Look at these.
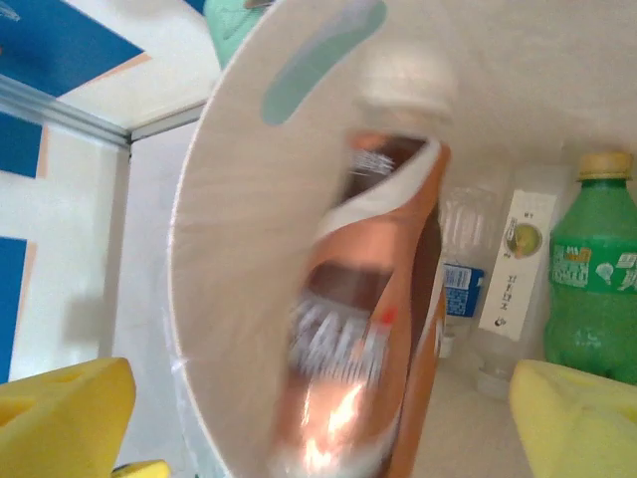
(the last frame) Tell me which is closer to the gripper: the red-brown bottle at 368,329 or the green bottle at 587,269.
The red-brown bottle.
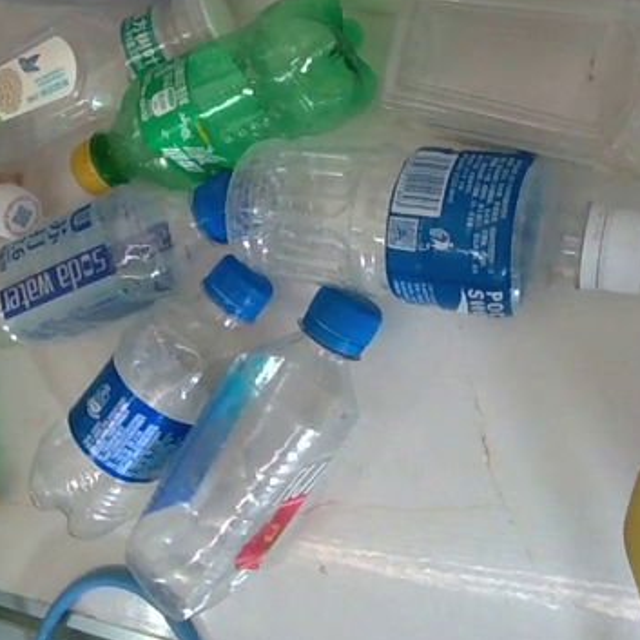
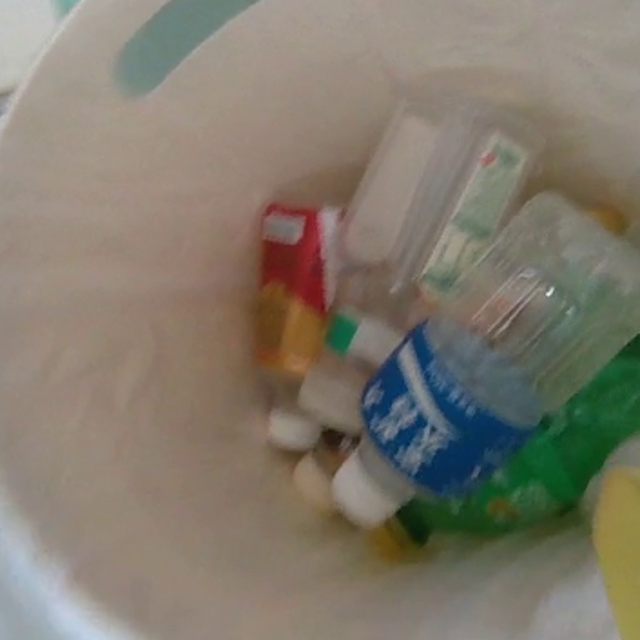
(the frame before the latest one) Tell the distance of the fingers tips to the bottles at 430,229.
Approx. 6.9 in.
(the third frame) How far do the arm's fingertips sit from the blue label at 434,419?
Approx. 7.8 in.
